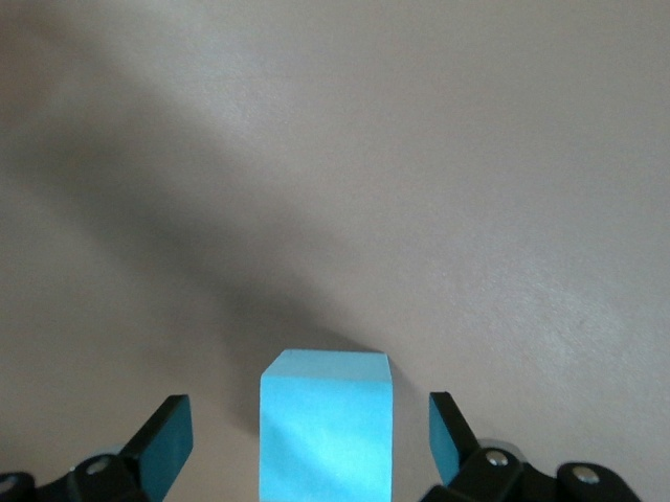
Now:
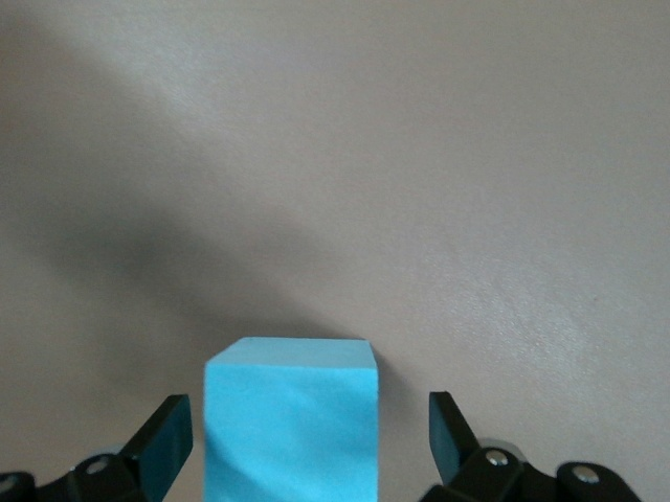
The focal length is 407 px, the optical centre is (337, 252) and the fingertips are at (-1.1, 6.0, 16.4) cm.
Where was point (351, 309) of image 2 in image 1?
[372, 324]
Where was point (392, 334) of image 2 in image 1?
[406, 346]
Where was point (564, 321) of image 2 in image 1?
[554, 340]
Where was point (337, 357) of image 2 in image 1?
[361, 370]
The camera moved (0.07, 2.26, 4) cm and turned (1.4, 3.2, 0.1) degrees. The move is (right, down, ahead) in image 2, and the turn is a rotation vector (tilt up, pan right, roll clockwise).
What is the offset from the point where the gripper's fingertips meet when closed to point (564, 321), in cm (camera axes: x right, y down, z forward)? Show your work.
Same point in image 1: (554, 340)
Lens distortion: small
With the camera's turn undone = (554, 340) rotated by (-1.4, -3.2, -0.1) degrees = (527, 348)
Shift in x = 527 - 564 = -37 px
Pixels from centre = 527 - 337 = 190 px
Depth = (focal length * move right - pixels from centre * move ahead) / shift = (407 * 0.07 - 190 * 4) / (-37) = (28.49 - 760) / (-37) = -731.51 / (-37) = 19.8 cm
Right of the camera ≈ 11.2 cm
Down from the camera ≈ 3.4 cm
Offset = (right, down, depth) - fingertips = (11.2, 3.4, 19.8) - (-1.1, 6.0, 16.4) = (12.3, -2.6, 3.4) cm
Between the fingers? no
